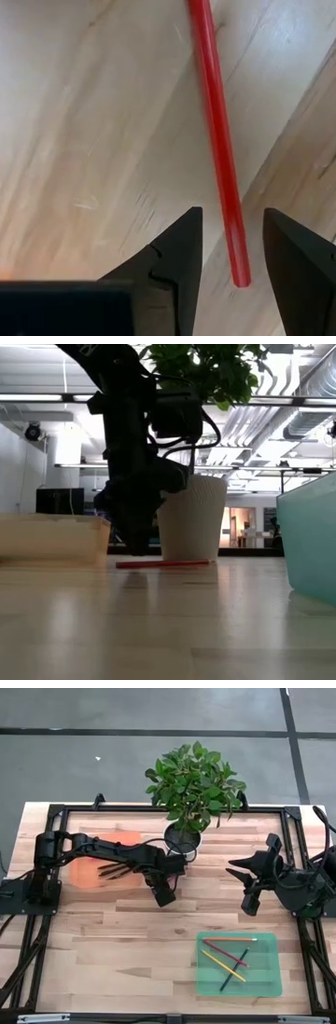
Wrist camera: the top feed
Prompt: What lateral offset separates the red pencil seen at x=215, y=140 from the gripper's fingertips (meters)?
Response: 0.008 left

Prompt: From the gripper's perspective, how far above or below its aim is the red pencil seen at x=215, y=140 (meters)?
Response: 0.027 up

